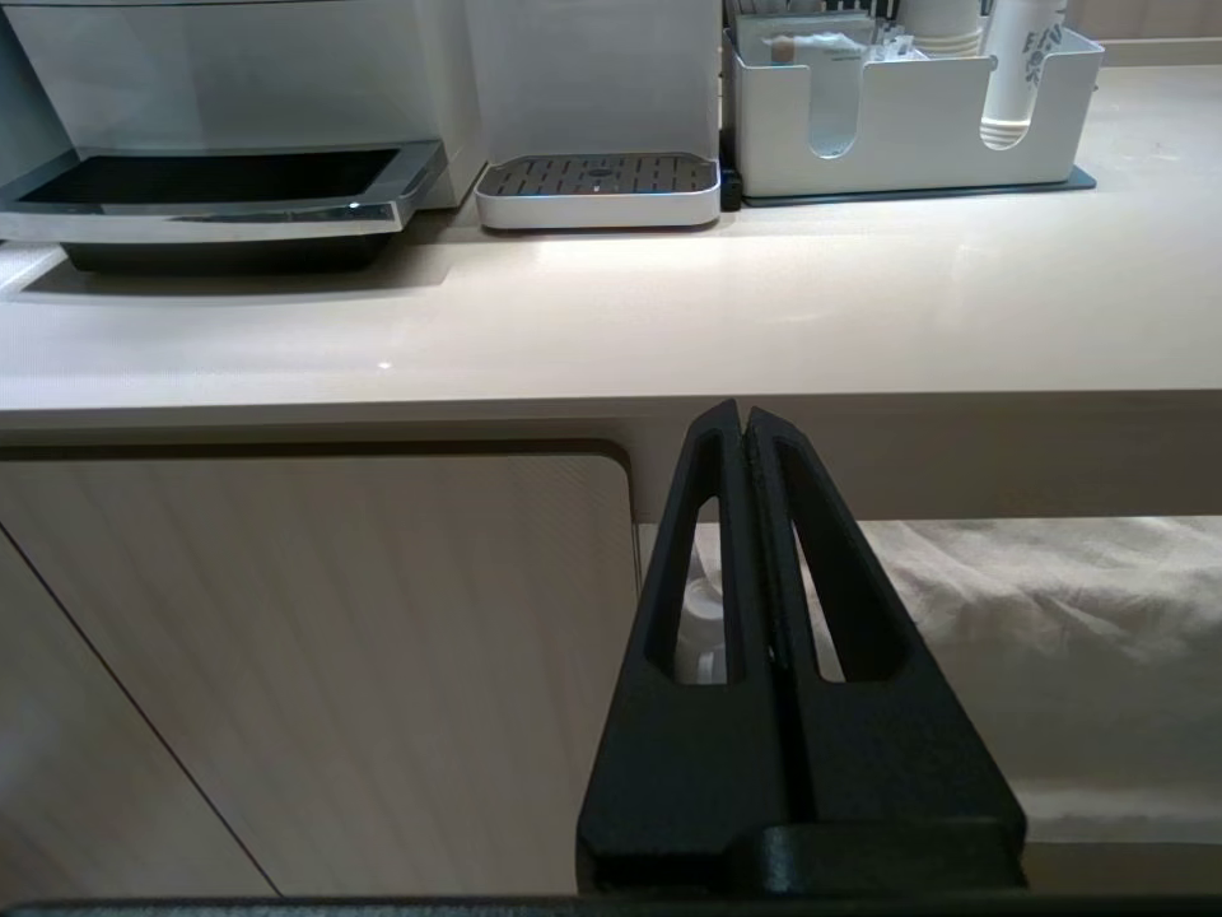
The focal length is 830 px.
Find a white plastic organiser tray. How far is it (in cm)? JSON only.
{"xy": [917, 150], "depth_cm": 65.6}
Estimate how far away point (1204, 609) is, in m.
0.75
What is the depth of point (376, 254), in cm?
61.6
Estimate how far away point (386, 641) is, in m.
0.59
